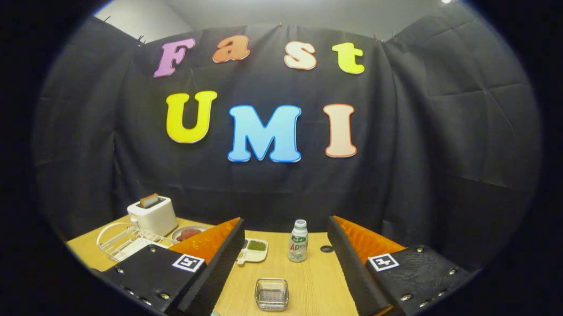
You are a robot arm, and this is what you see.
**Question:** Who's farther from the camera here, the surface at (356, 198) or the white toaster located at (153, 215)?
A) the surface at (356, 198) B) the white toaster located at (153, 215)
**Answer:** A)

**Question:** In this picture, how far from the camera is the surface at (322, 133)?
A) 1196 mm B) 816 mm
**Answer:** B)

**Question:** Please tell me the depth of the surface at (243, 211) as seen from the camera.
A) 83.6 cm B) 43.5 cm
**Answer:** A)

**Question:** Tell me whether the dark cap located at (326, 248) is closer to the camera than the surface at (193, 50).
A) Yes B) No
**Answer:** A)

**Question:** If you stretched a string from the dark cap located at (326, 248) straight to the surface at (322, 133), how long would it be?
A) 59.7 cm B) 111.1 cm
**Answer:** A)

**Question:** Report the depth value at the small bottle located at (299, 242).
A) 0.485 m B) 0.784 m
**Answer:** A)

